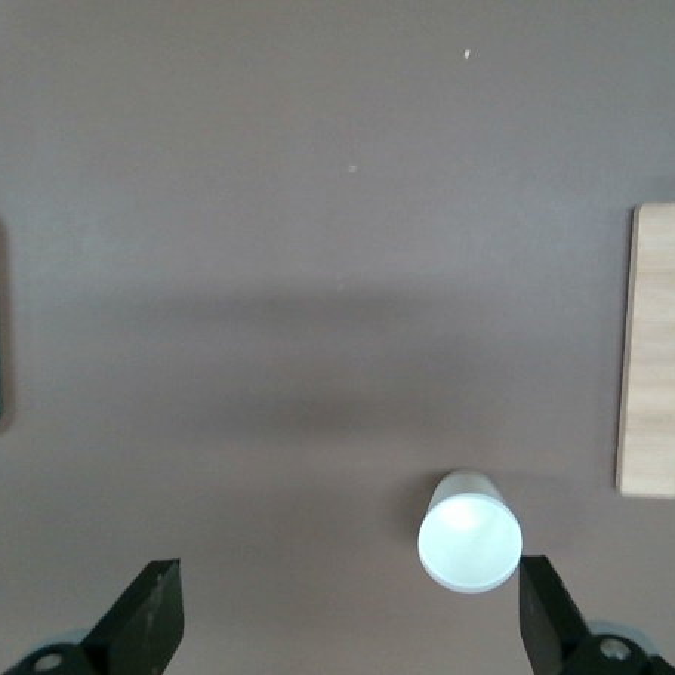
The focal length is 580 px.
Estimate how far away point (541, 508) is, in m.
0.501
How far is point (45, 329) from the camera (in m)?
0.523
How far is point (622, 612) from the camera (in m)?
0.506
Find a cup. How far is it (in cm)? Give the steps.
Pixel: (455, 524)
Edge pixels: (425, 515), (520, 552)
Span in the image = √((520 − 425)² + (552 − 515)²) = 102 px
Actual span ≈ 7.8 cm
Depth = focal length × actual span ÷ span in the image = 580 × 7.8 ÷ 102 = 44.4 cm
